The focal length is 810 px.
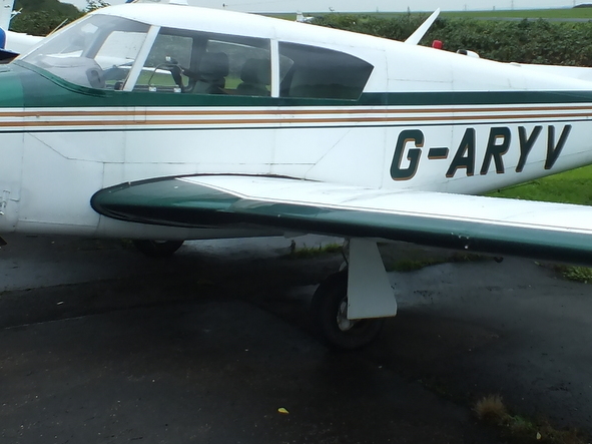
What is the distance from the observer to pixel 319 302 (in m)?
5.45

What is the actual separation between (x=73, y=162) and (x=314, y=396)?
7.39 feet

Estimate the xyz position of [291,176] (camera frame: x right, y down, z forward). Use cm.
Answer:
(-1, -34, 609)

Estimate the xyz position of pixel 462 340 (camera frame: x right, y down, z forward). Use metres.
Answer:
(1.17, 0.82, 5.65)

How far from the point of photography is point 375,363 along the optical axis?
528cm

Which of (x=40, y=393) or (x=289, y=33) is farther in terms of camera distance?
(x=289, y=33)

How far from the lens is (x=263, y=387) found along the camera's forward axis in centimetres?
497

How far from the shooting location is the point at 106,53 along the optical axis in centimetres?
581

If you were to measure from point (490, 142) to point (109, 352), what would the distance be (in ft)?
11.2

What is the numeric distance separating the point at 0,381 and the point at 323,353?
1883 mm

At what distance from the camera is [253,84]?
19.5ft

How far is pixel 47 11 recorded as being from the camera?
29.7 m

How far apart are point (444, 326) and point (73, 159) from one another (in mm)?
2806

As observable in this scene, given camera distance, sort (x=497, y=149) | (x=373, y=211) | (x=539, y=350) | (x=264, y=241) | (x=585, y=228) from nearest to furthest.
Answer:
(x=585, y=228)
(x=373, y=211)
(x=539, y=350)
(x=497, y=149)
(x=264, y=241)

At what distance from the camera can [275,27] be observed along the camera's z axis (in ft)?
19.9

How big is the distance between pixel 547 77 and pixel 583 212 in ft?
11.2

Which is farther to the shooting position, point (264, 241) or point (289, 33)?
point (264, 241)

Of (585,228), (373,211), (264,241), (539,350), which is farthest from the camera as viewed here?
(264,241)

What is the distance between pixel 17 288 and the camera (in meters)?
7.06

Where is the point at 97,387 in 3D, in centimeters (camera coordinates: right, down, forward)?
(-109, 92, 503)

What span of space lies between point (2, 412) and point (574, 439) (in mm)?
3021

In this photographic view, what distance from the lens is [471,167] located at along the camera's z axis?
6.81 meters

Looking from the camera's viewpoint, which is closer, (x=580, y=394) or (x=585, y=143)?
(x=580, y=394)
